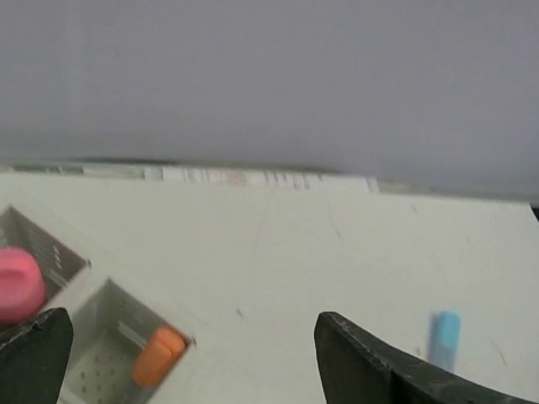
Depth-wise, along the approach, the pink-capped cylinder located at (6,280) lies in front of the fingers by 8.5 cm.
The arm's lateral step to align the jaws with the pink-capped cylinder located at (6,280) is 11.8 cm to the left.
